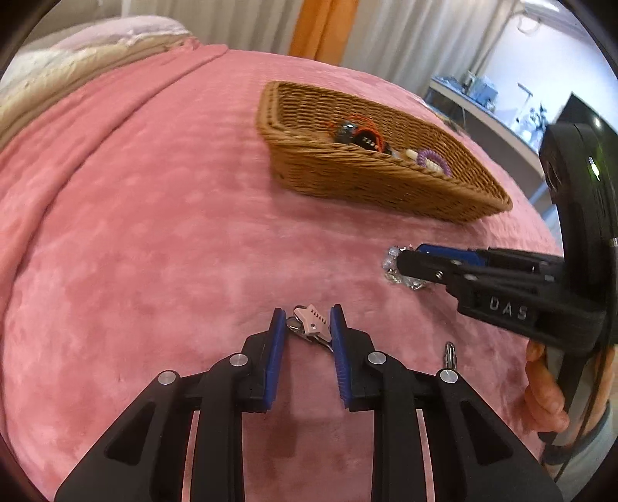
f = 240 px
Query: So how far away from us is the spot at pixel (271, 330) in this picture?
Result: 3.9 in
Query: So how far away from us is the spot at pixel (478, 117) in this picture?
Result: 44.7 in
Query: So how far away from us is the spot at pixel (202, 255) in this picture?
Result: 5.4 in
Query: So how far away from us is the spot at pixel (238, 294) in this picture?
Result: 5.0 in
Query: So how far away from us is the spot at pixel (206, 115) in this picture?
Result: 10.0 in
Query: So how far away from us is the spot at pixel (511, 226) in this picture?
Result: 12.0 in
